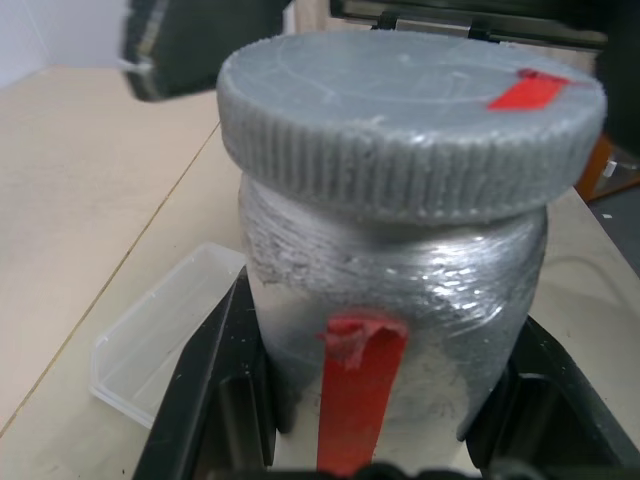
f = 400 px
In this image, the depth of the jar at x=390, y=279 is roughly 5.2 cm.
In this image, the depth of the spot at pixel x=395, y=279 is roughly 5.2 cm.
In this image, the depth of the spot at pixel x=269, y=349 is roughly 6.3 cm.
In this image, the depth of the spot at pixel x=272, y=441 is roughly 6.8 cm.
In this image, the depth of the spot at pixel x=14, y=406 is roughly 22.3 cm.
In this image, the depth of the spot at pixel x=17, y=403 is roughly 22.3 cm.
